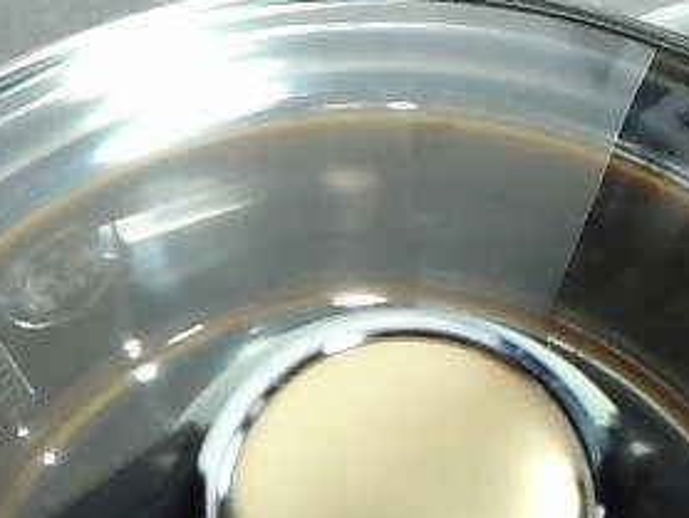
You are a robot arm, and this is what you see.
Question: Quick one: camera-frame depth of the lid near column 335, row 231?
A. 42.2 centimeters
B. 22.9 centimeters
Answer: B.

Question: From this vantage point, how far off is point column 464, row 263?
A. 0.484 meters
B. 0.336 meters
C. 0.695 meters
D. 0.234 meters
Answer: D.

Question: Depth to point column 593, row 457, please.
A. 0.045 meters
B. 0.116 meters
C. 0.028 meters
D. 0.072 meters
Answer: B.

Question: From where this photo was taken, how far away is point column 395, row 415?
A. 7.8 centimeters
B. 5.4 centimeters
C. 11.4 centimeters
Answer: C.

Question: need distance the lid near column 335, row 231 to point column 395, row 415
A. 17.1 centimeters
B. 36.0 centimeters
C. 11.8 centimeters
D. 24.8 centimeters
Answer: C.

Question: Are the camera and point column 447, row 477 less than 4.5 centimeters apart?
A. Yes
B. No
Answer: B.

